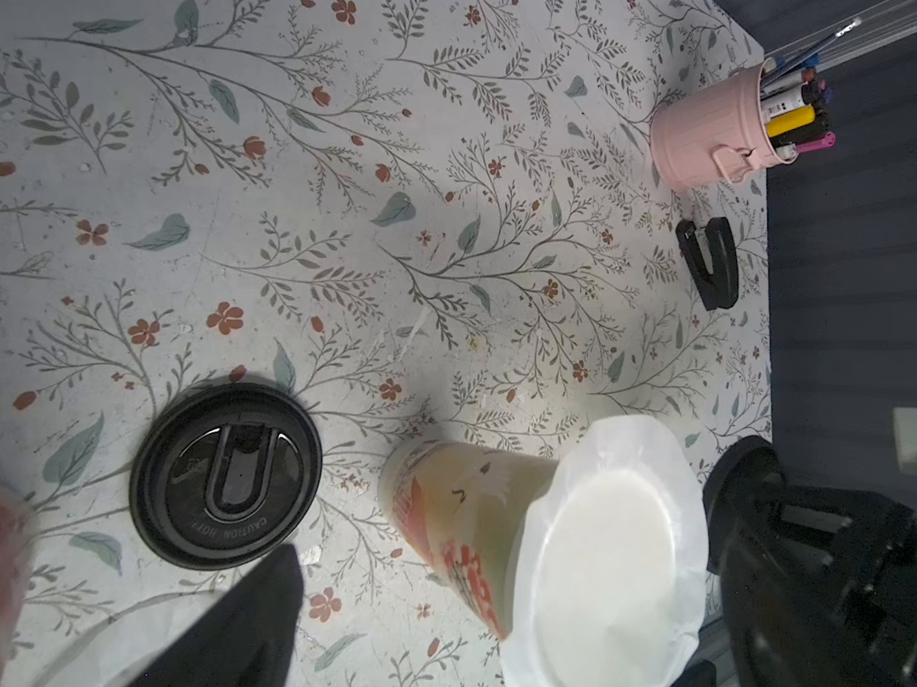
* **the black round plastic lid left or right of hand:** Left.
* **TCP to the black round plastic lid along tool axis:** 11.4cm.
